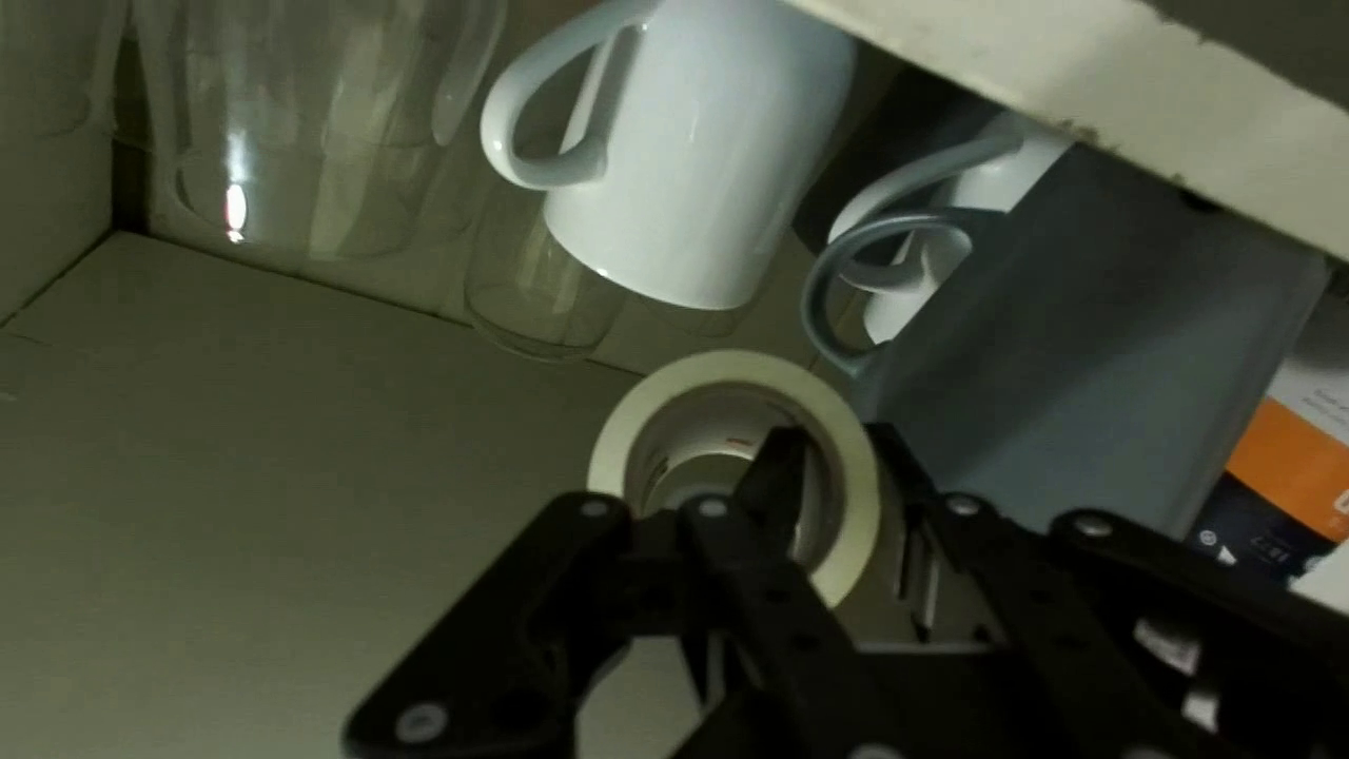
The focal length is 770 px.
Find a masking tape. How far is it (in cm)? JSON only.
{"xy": [727, 370], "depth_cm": 16.8}
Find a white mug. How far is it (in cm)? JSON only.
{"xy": [701, 158], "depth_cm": 23.0}
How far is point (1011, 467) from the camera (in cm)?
18.7
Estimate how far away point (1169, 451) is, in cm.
17.3
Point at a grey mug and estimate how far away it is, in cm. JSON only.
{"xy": [1064, 348], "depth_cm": 18.2}
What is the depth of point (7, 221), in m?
0.33
